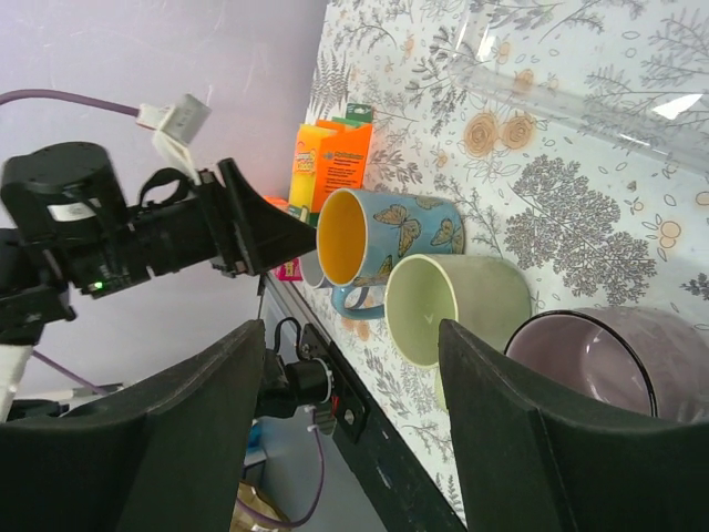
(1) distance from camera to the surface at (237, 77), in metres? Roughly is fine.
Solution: 0.66 m
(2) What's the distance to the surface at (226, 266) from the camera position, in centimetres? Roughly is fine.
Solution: 37 cm
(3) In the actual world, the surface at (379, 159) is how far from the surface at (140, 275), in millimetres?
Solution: 302 mm
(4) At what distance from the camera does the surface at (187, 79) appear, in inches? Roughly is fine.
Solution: 25 in
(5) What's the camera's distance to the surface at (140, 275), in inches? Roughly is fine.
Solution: 14 in
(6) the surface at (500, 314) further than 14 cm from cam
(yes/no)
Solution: Yes
